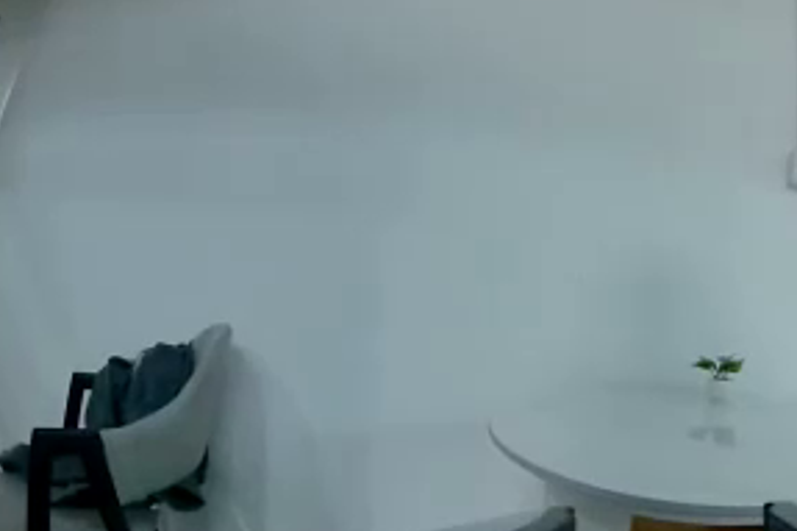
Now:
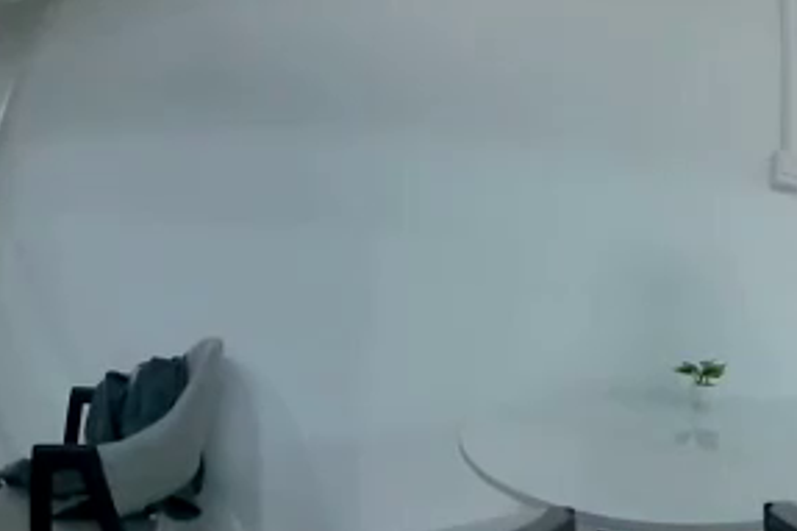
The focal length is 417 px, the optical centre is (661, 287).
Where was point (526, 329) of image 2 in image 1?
[541, 322]
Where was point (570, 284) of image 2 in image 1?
[586, 279]
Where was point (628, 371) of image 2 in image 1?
[643, 366]
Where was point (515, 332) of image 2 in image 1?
[529, 325]
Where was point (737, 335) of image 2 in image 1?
[749, 333]
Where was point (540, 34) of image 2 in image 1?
[559, 30]
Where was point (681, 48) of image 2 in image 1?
[698, 48]
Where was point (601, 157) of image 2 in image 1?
[618, 152]
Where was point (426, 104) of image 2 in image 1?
[444, 95]
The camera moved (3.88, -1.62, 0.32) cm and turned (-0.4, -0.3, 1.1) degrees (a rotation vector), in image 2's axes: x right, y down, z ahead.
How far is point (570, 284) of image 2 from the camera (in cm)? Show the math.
Match in image 1: (586, 279)
Lens distortion: small
Without the rotation = (586, 279) rotated by (0.4, 0.3, -1.1) degrees = (588, 278)
Shift in x = 588 − 570 = 18 px
Pixels from centre = 588 − 661 = -73 px
Depth = (focal length × move right − pixels from centre × move ahead) / shift = (417 × 3.88 − (-73) × 0.32) / 18 = (1617.96 − (-23.36)) / 18 = 1641.32 / 18 = 91.2 cm
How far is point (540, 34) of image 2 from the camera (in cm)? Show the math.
Match in image 1: (559, 30)
Lens distortion: too large to triangulate
Depth by eye ≈ 93.3 cm
